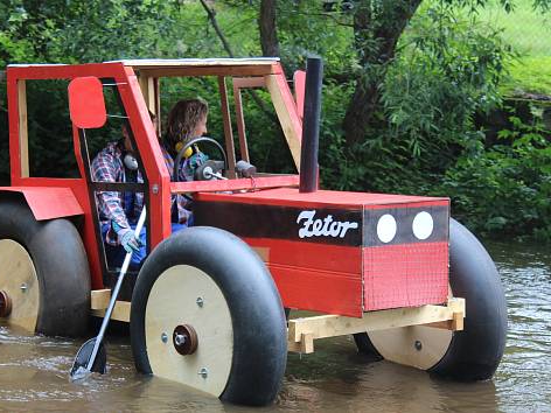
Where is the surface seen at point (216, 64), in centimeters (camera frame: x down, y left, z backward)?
(-80, 33, -961)

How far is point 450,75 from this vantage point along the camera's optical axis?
17333 mm

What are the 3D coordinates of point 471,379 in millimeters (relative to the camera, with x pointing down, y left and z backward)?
(925, -1043, -9068)

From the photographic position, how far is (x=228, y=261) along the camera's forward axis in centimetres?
780

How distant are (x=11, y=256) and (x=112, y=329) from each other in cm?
88

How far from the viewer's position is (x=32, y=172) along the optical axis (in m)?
20.6

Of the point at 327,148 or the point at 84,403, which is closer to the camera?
the point at 84,403

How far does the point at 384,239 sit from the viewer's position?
804cm

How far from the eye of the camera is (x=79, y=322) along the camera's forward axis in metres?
9.60

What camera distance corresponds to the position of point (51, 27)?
1905cm

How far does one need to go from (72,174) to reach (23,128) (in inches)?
420

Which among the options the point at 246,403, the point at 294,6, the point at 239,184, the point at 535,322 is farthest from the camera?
the point at 294,6

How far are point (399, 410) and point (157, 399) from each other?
1.17 meters

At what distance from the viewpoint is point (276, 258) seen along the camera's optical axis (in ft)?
27.7

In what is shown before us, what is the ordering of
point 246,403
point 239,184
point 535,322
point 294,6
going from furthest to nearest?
point 294,6 → point 535,322 → point 239,184 → point 246,403

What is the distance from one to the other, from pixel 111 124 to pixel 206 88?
48.9 inches

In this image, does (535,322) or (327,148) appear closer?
(535,322)

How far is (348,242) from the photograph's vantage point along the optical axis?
795 centimetres

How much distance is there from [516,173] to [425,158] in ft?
5.66

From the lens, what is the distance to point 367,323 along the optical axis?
27.0 feet

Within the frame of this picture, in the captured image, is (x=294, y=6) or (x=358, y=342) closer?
(x=358, y=342)

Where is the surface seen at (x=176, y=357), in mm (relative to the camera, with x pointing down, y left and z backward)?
(739, 482, -8303)

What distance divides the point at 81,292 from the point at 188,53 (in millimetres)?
8122
